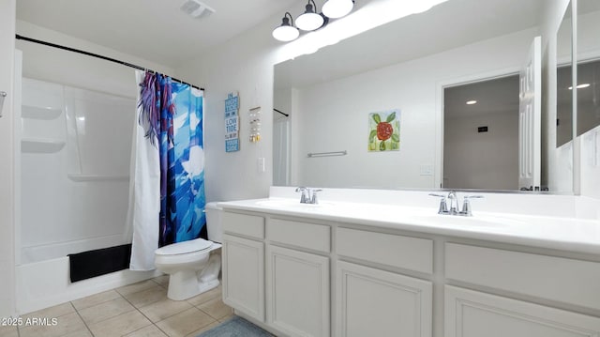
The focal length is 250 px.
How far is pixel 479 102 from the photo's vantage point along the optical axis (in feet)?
4.30

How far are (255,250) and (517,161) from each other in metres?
1.49

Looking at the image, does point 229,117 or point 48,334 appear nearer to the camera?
point 48,334

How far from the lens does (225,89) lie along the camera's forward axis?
2576 millimetres

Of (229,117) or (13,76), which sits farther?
(229,117)

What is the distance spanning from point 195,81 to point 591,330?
11.2ft

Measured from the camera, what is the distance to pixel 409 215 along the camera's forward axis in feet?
4.08

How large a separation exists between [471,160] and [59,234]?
361 centimetres

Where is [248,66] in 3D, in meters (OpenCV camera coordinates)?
(-0.49, -0.98, 2.37)

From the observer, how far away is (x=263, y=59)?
7.38 feet

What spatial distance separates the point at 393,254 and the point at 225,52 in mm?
2514

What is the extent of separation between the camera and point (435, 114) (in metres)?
1.43

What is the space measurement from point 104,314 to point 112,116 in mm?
2093

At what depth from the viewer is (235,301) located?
5.42 ft

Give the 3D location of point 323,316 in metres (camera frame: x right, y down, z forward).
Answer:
(0.12, 0.74, 1.24)

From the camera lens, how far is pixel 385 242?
3.44ft

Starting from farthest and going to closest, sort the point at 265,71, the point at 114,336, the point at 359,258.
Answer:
the point at 265,71 → the point at 114,336 → the point at 359,258

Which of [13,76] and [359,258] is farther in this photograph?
[13,76]

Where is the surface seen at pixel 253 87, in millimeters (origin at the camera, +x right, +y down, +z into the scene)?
(-436, -758, 2326)

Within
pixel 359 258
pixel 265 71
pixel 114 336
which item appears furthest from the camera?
pixel 265 71

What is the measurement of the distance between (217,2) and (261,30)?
417 mm

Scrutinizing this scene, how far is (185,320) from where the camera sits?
5.59ft

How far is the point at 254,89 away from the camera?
91.3 inches
